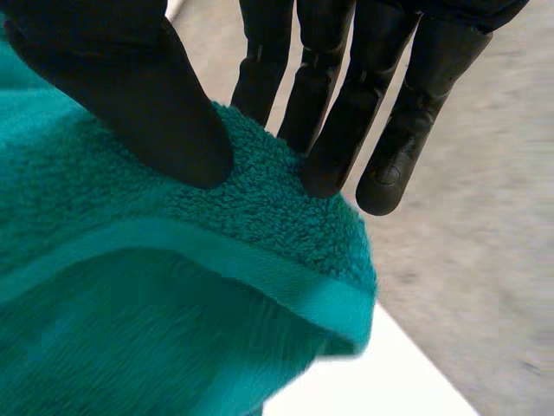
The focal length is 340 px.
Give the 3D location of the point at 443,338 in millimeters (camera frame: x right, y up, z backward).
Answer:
(276, -217, -551)

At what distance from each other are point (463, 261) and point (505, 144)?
0.189m

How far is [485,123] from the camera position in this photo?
0.522 meters

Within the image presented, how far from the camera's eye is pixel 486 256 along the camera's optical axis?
52.3 cm

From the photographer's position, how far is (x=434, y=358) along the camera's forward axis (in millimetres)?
557

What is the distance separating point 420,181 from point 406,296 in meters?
0.197

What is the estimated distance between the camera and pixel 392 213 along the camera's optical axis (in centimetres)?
58.9

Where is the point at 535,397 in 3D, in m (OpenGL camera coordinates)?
(0.382, -0.281, -0.495)

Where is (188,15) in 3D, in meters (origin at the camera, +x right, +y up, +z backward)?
(-0.206, 0.456, -0.813)

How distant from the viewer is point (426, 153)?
0.564 meters

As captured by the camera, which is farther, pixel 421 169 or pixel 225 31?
pixel 225 31

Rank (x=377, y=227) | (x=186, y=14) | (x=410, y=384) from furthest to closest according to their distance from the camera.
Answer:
(x=186, y=14) > (x=377, y=227) > (x=410, y=384)

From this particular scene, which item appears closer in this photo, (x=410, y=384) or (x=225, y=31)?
(x=410, y=384)

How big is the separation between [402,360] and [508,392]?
182 millimetres

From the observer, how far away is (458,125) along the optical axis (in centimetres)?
54.0

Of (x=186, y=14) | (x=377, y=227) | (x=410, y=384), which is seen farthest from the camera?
(x=186, y=14)

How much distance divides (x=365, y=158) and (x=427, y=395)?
0.378 m

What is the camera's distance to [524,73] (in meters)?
0.499

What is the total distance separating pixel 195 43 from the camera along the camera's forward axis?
2.631ft

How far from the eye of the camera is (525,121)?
1.633ft

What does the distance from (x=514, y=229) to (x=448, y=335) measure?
0.196m

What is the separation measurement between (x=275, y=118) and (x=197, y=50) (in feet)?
0.913
